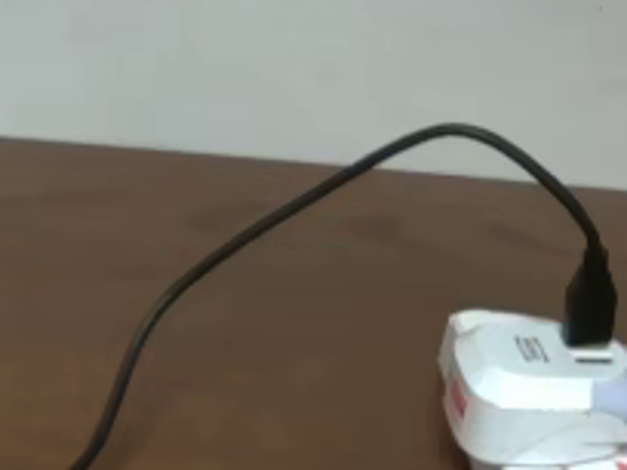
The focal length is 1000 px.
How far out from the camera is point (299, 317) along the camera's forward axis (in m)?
0.465

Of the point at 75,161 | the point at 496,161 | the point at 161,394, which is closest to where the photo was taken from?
the point at 161,394

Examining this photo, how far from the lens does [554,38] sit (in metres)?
0.606

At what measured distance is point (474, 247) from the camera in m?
0.552

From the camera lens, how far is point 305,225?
55.2cm

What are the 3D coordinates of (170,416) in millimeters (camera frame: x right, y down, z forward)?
(-56, 71, 386)

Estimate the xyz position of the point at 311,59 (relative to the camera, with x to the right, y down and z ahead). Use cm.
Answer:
(-0.2, -10.3, 60.1)

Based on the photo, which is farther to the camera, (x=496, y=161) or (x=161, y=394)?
(x=496, y=161)

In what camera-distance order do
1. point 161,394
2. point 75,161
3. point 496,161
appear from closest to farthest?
point 161,394, point 75,161, point 496,161

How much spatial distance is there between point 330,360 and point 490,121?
9.77 inches

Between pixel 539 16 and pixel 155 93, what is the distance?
0.752 feet

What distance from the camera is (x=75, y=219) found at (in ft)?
1.719

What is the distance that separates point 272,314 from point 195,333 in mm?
40

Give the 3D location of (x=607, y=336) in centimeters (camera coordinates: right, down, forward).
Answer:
(10.3, 3.6, 35.6)

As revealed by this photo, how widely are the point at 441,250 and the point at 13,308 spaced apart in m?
0.228

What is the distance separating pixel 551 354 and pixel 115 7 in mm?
348

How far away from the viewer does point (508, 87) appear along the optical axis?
61.6 cm

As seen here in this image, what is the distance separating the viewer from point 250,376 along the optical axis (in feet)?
1.373

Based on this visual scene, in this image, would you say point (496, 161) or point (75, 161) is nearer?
point (75, 161)

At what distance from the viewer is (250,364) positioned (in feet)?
1.397

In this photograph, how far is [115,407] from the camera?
37.7 cm

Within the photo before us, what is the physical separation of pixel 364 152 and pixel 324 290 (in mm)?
164
